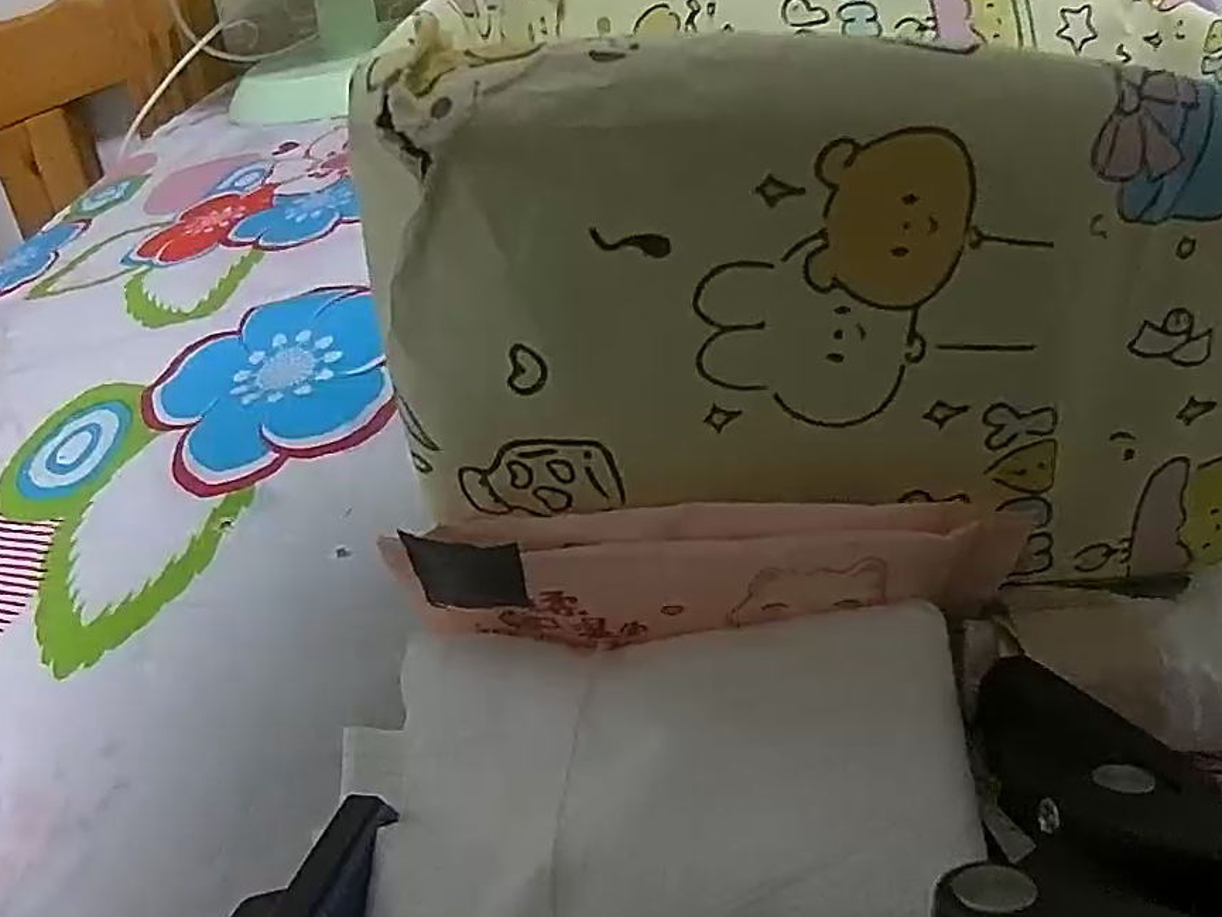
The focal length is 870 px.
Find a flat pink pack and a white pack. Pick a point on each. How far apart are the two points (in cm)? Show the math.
Flat pink pack: at (691, 574), depth ≈ 11.8 cm
White pack: at (677, 871), depth ≈ 8.8 cm
Difference in the image plane ≈ 3.2 cm
Depth difference = 11.8 − 8.8 = 3.0 cm
Distance = √(difference in the image plane² + depth difference²) = √(3.2² + 3.0²) = 4.4 cm
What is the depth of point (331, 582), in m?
0.164
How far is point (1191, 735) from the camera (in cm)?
12.2
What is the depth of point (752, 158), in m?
0.084
